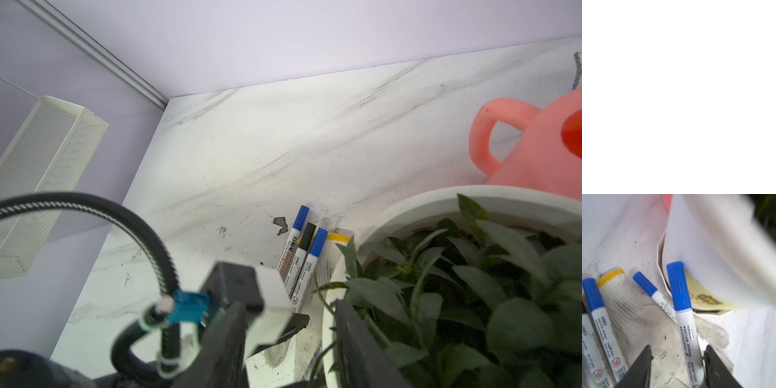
Report the distance the grubby knitted glove at (636, 328) lies ahead of the fingertips along the gripper's heading. Use cm. Answer: 4.0
Left or right of the claw is the grubby knitted glove at (636, 328)? Answer: left
